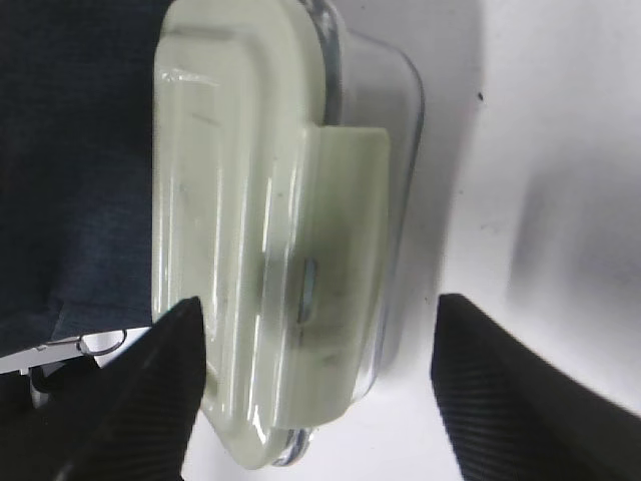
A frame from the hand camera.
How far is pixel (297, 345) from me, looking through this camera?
0.137 m

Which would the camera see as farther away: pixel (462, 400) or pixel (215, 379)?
Pixel (215, 379)

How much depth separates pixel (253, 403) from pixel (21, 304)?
0.111 m

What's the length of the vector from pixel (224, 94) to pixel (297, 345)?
0.074 m

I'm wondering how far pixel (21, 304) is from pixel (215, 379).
0.156 m

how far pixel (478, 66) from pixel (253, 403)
0.120 m

